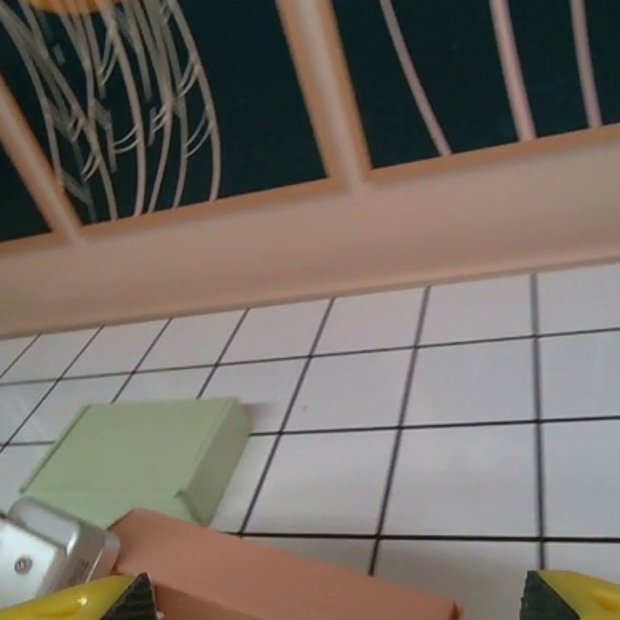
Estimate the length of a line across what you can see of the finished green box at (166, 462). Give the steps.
True size ≈ 16.0 cm
Edge pixels: (40, 464), (236, 461)
Size in the image = √((236 - 40)² + (464 - 461)²) = 196 px
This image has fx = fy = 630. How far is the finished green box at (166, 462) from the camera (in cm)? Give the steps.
Distance from the camera = focal length × true size / size in the image = 630 × 16.0 / 196 = 51.4 cm
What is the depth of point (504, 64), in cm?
51.9
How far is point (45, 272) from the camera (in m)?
0.786
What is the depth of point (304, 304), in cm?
66.6
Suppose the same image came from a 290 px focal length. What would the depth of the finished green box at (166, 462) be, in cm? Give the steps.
Distance from the camera = focal length × true size / size in the image = 290 × 16.0 / 196 = 23.7 cm
